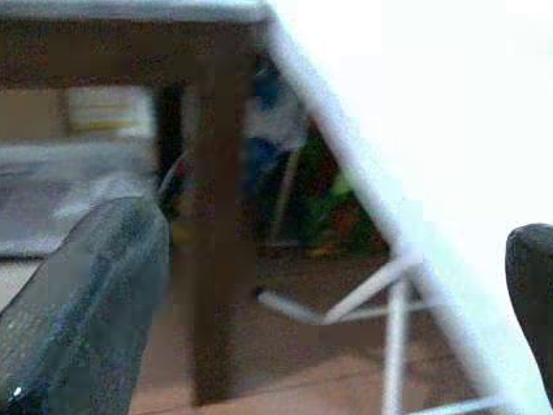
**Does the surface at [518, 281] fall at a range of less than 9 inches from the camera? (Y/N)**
Y.

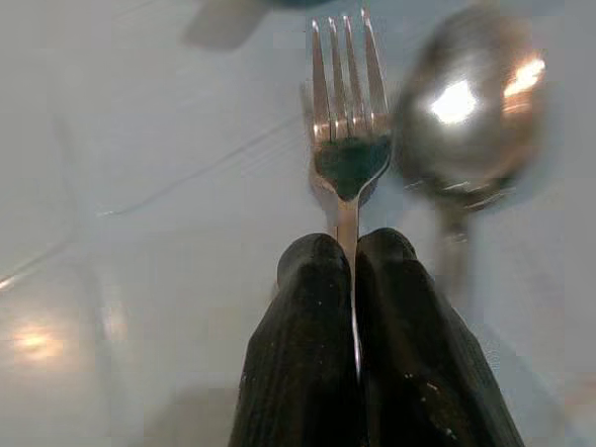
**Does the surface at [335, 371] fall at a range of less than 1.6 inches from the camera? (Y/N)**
N.

